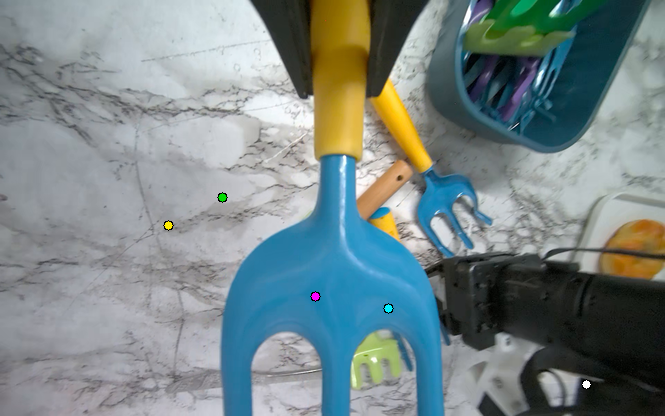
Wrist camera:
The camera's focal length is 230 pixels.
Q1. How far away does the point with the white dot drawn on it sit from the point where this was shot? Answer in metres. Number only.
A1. 0.124

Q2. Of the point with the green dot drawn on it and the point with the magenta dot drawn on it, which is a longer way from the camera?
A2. point with the green dot drawn on it

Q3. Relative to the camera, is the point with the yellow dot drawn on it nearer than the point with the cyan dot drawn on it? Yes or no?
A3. No.

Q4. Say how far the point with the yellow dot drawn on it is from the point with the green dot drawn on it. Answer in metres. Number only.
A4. 0.060

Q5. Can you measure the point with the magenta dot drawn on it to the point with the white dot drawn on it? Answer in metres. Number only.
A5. 0.160

